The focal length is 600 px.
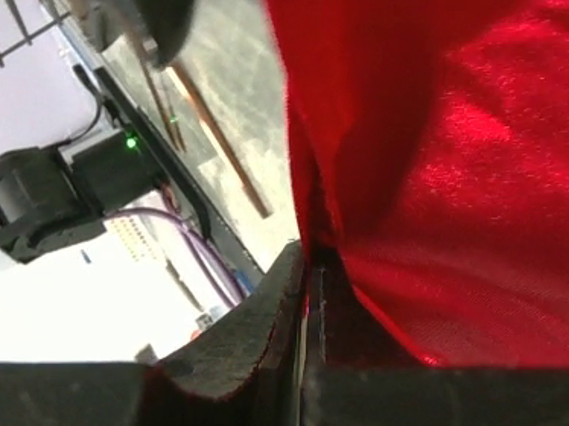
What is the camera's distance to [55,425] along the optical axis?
3.3cm

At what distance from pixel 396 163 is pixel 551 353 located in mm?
65

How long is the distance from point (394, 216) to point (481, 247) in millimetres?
25

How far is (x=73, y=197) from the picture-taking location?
52.9 centimetres

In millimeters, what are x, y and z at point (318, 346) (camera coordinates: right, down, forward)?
(5, 19, 84)

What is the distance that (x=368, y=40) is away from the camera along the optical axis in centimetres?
13.4

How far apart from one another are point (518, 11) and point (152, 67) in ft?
0.430

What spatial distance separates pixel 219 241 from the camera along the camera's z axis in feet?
1.684

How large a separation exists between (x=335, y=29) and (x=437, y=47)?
0.024m

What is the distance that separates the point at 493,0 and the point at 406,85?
0.031 m

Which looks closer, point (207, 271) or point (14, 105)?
point (207, 271)

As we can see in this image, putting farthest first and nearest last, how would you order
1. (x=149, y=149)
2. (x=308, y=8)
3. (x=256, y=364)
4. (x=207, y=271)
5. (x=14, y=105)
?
(x=14, y=105), (x=207, y=271), (x=149, y=149), (x=308, y=8), (x=256, y=364)

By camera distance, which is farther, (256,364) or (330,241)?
(330,241)

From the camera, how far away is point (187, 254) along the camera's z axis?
2.681 ft

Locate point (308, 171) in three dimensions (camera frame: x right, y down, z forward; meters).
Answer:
(0.006, -0.010, 0.145)

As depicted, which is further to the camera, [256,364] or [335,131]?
[335,131]

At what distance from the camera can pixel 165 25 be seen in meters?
0.192

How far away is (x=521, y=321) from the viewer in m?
0.154

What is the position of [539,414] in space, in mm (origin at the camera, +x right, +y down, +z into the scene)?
(14, 11, 32)

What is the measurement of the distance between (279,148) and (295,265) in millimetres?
146

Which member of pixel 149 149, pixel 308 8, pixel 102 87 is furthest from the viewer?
pixel 102 87

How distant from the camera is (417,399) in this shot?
0.033m

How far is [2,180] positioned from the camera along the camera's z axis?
508 millimetres
